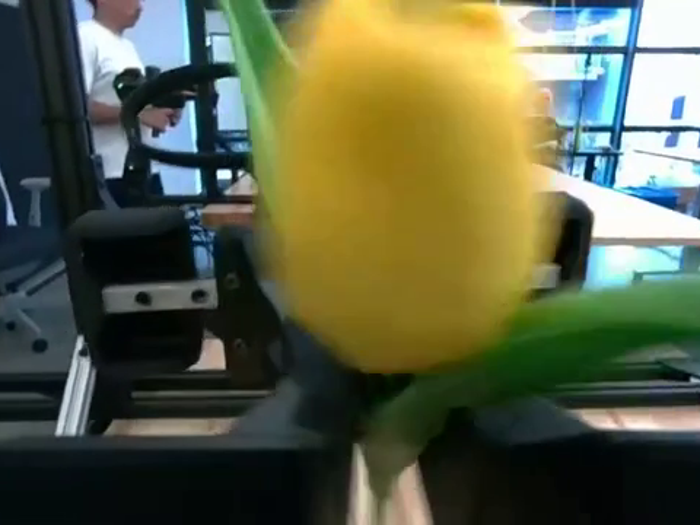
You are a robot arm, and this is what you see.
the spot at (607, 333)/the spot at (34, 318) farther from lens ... The spot at (34, 318).
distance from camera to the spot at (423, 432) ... 76 millimeters.
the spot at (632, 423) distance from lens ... 530 millimeters.
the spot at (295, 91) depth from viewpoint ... 69 millimeters.
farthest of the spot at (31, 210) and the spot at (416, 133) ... The spot at (31, 210).
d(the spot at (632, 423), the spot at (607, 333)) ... 569 millimeters.
